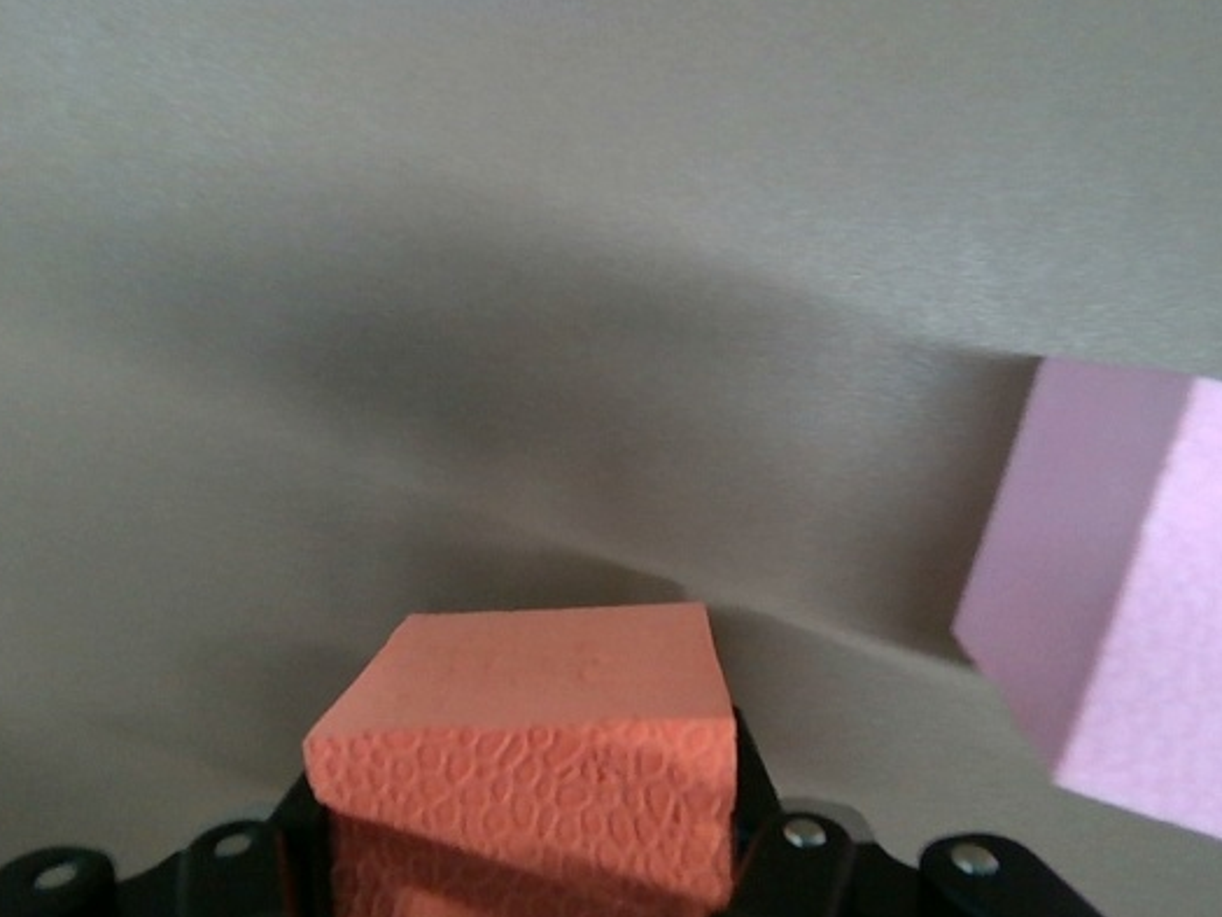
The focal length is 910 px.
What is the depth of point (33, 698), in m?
0.210
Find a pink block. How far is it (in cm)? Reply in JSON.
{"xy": [1150, 614], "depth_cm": 12.0}
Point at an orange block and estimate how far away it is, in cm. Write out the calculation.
Location: (523, 771)
Edge pixels: (324, 803), (732, 783)
Span in pixels = √((732 − 324)² + (803 − 783)²) = 408 px
Real span ≈ 5.6 cm
Depth = focal length × real span / span in pixels = 910 × 5.6 / 408 = 12.5 cm
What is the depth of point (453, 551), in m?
0.194
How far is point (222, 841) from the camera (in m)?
0.113
